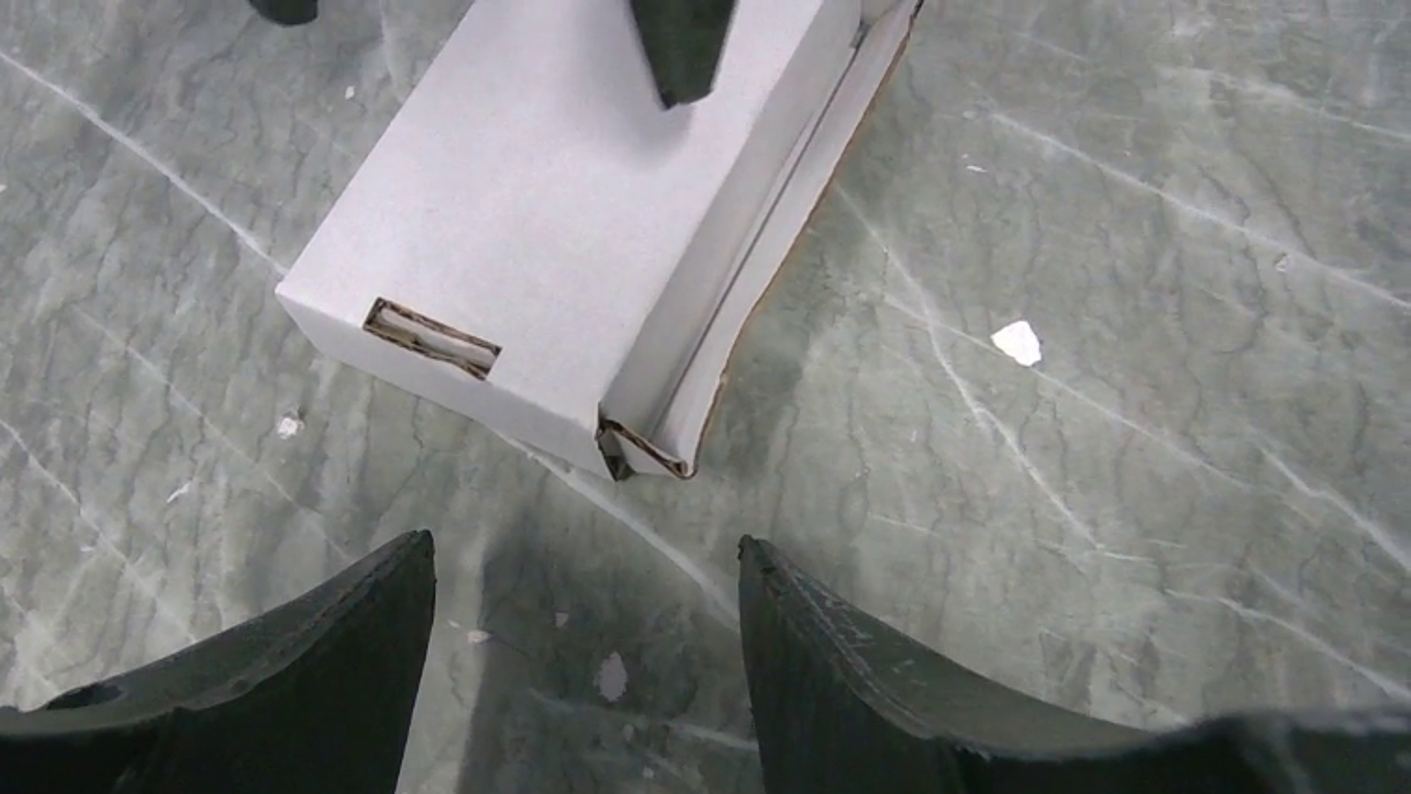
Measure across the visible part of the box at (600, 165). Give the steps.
Physical span ~ 9.0 cm
Endpoints: (422, 78), (785, 255)
Span in pixels = sqrt((785 - 422)**2 + (255 - 78)**2) = 404 px
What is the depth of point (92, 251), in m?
0.216
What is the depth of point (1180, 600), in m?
0.144
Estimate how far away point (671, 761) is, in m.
0.148
